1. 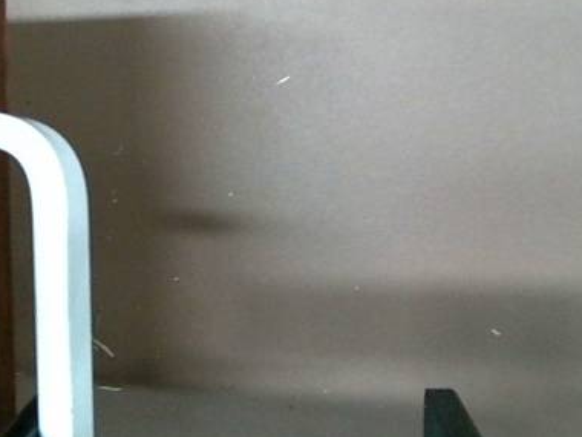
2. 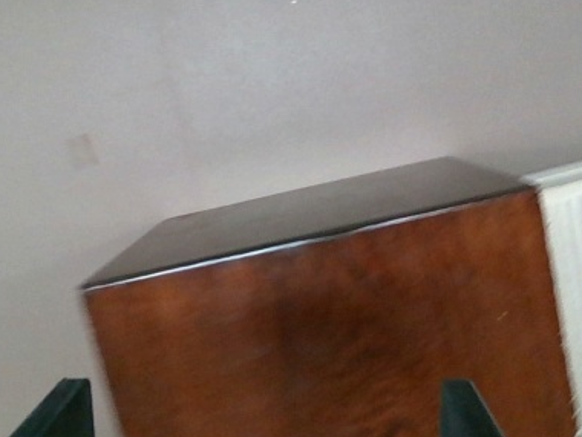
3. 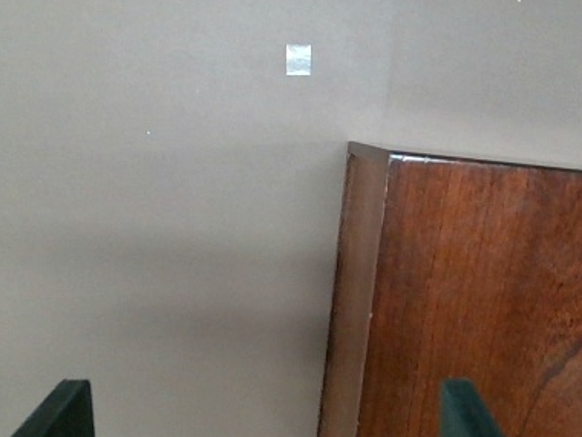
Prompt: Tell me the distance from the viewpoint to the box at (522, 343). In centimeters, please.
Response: 41.9

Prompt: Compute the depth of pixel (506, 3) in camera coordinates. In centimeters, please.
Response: 58.4

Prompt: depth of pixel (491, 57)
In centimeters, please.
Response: 59.2

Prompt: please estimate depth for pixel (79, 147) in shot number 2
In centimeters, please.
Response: 52.2

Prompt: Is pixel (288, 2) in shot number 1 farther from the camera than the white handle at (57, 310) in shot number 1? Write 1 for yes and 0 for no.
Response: 1

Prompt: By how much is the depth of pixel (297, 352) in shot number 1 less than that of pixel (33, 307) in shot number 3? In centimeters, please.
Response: 33.9

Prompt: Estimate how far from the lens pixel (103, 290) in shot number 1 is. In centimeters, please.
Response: 27.8

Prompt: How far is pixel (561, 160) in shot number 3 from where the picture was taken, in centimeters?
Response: 61.2

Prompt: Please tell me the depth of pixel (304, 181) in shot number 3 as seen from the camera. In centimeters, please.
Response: 60.2

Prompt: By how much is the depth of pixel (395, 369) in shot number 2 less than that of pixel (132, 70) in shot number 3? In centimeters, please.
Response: 24.2

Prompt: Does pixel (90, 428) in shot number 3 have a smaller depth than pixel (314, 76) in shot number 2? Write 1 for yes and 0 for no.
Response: 1

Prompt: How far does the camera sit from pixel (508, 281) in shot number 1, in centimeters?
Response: 25.7

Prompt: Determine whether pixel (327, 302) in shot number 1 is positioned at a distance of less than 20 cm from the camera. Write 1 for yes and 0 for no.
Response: 0

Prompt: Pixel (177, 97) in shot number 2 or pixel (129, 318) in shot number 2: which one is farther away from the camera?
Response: pixel (177, 97) in shot number 2

